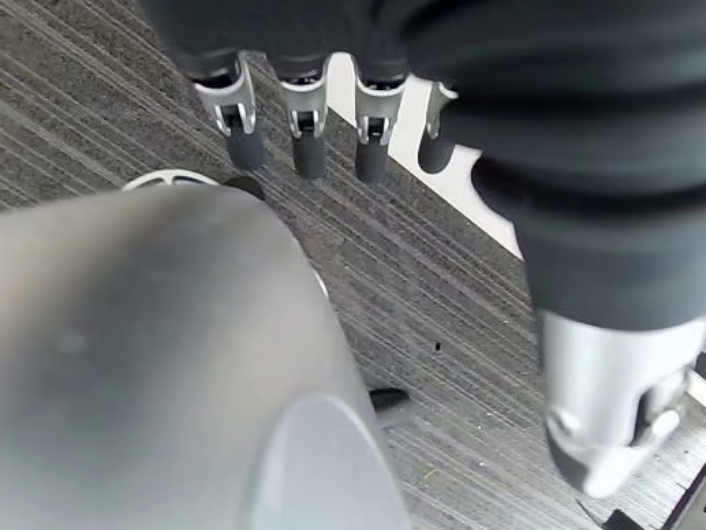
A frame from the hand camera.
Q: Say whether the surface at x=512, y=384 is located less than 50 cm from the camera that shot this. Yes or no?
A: No
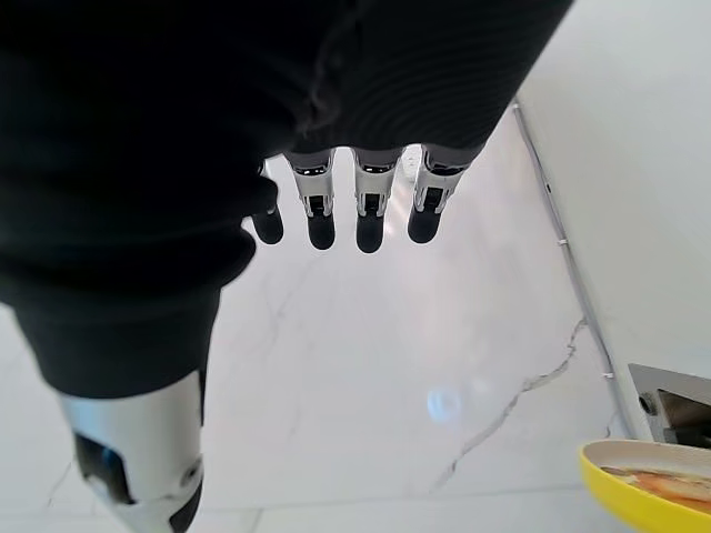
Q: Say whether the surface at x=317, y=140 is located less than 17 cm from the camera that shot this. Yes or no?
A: Yes
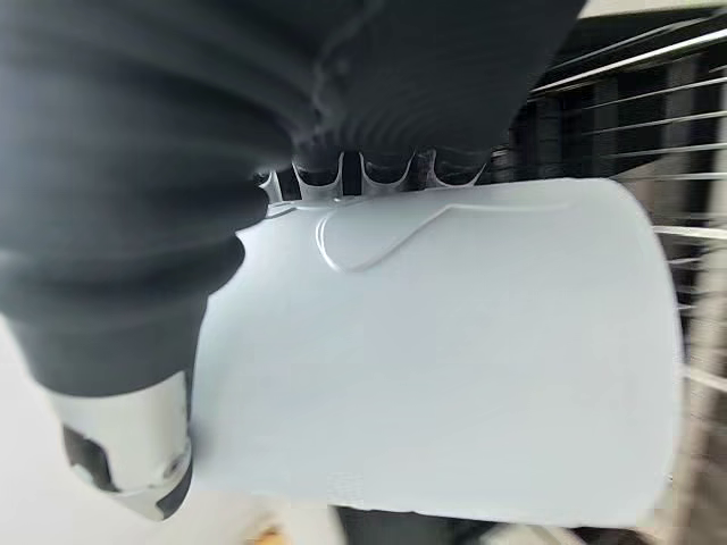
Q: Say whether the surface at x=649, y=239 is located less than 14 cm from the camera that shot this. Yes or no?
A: Yes
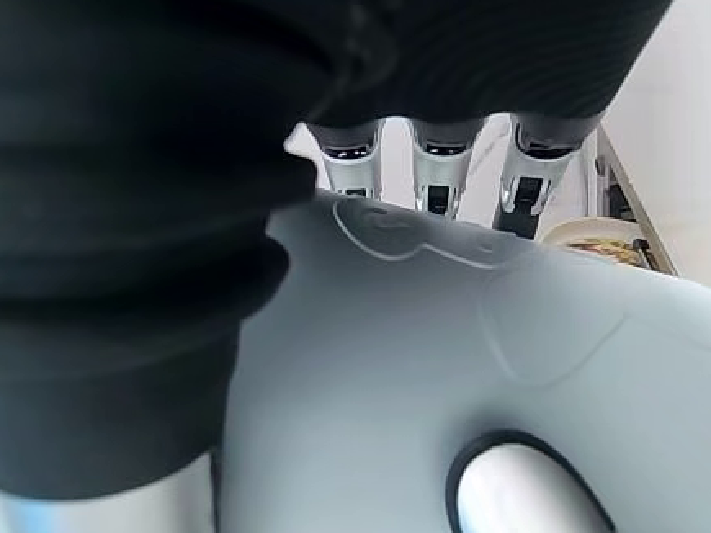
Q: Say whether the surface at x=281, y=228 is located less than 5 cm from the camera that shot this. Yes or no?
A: No
